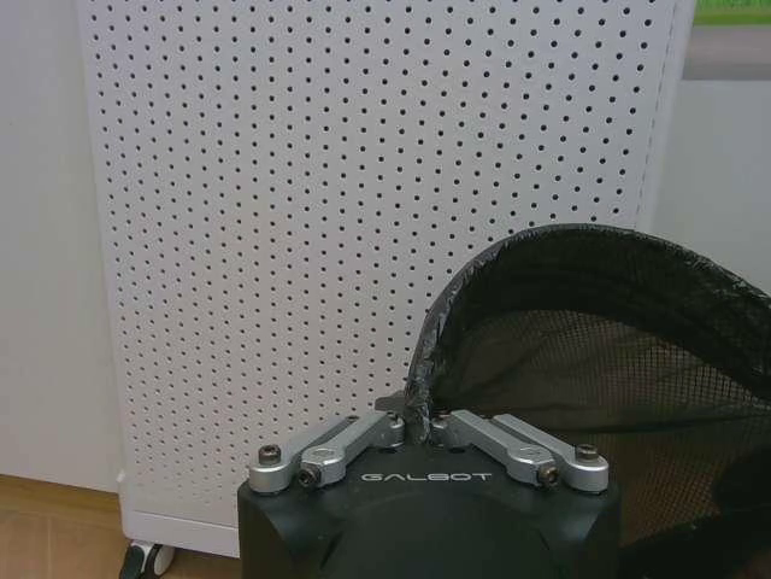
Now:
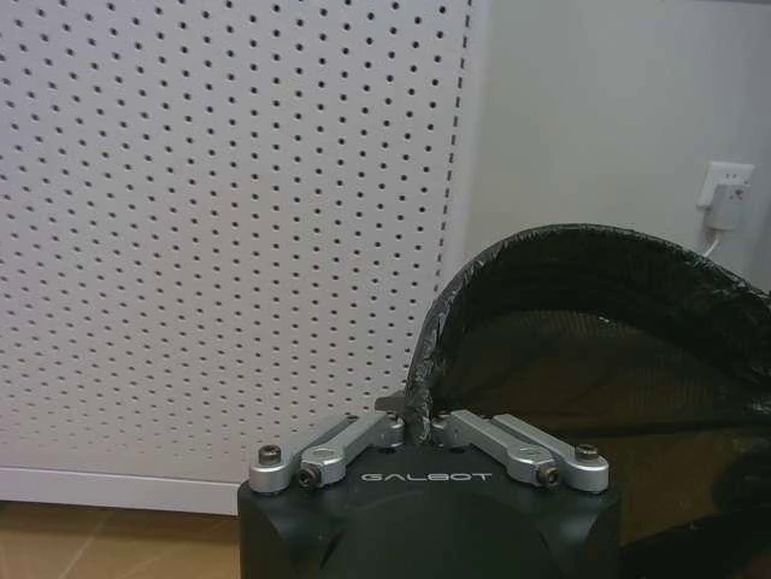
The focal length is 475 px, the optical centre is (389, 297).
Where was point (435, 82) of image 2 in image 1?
[619, 212]
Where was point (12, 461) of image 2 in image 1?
[220, 519]
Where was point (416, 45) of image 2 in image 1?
[603, 182]
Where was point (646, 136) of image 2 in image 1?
out of view
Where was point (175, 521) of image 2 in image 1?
out of view
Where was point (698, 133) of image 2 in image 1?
out of view
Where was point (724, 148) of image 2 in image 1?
out of view
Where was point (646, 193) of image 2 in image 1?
out of view
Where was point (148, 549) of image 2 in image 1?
out of view
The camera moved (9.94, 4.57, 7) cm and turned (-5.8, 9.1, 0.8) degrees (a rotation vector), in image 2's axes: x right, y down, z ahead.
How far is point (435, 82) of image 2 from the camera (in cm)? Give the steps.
Match in image 1: (619, 212)
Lens distortion: small
Corrected for the turn = (619, 212) rotated by (5.8, -9.1, -0.8) degrees = (534, 165)
Disparity in x = 534 - 435 = 99 px
Pixels from centre = 534 - 389 = 145 px
Depth = (focal length * move right - pixels from centre * move ahead) / disparity = (475 * 9.94 - 145 * 7) / 99 = (4721.5 - 1015) / 99 = 3706.5 / 99 = 37.4 cm
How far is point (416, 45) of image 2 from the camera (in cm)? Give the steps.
Match in image 1: (603, 182)
Lens distortion: small
Corrected for the turn = (603, 182) rotated by (5.8, -9.1, -0.8) degrees = (521, 135)
Disparity in x = 521 - 416 = 105 px
Pixels from centre = 521 - 389 = 132 px
Depth = (focal length * move right - pixels from centre * move ahead) / disparity = (475 * 9.94 - 132 * 7) / 105 = (4721.5 - 924) / 105 = 3797.5 / 105 = 36.2 cm
